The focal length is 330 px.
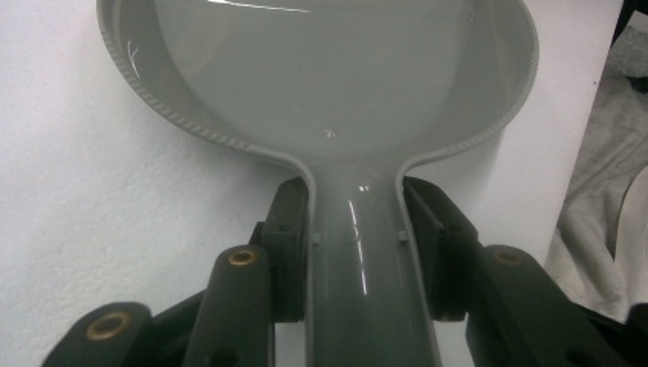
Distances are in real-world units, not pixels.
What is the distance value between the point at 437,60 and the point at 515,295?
0.149m

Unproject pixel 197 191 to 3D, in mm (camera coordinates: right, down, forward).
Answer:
(-50, 3, 130)

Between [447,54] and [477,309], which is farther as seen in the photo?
[447,54]

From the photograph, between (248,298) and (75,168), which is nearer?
(248,298)

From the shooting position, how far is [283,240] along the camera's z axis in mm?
75

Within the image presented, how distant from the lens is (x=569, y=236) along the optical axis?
26.7 cm

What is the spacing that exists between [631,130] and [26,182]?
1.394ft

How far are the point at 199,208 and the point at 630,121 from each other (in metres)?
0.373

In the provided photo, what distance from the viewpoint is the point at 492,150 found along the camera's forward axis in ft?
0.509

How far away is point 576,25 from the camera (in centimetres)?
20.2

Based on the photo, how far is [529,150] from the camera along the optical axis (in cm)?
15.8

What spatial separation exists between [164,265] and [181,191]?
0.028 m

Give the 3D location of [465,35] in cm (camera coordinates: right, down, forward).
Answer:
(7.8, -8.2, 18.3)

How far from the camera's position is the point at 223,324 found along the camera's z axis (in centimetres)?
5.3

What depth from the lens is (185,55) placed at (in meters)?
0.163

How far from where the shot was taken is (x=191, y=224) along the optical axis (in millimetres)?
125

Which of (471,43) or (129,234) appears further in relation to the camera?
(471,43)
